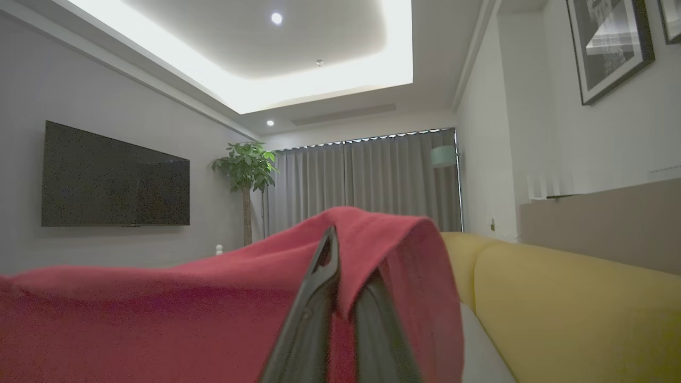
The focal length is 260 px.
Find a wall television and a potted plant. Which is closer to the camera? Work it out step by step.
Wall television: at (114, 178), depth ≈ 205.9 cm
Potted plant: at (246, 170), depth ≈ 331.8 cm
Compare the depths: 205.9 < 331.8
Answer: wall television
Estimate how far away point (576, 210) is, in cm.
101.4
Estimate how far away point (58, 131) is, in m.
1.726
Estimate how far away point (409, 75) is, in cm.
286.4
